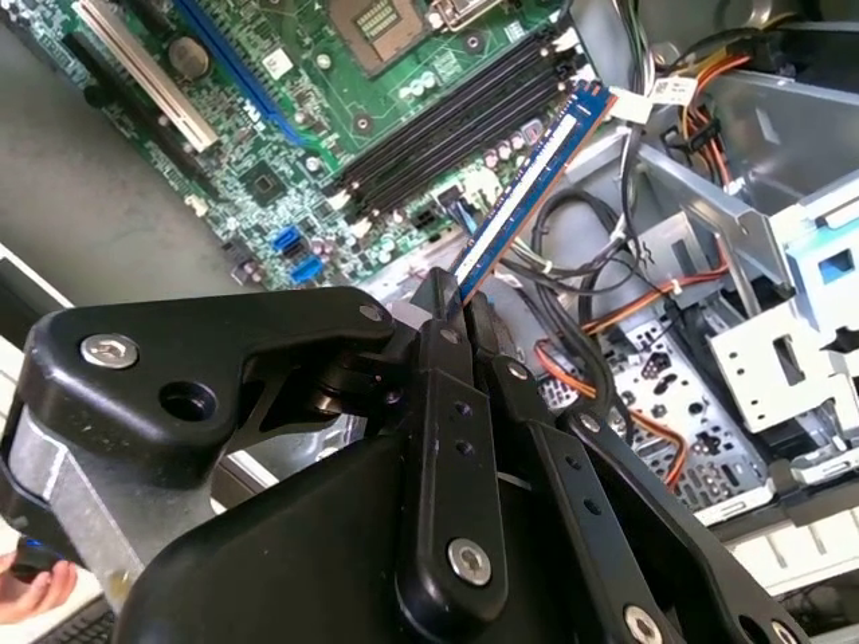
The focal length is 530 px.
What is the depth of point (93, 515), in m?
0.06
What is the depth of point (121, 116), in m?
0.30
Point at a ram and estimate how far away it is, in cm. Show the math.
Position in the image: (532, 187)
Edge pixels: (457, 279), (601, 85)
Size in pixels = √((601 − 457)² + (279 − 85)²) = 242 px
True size ≈ 6.8 cm
Distance from the camera = focal length × true size ÷ size in pixels = 530 × 6.8 ÷ 242 = 14.9 cm
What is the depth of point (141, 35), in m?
0.28
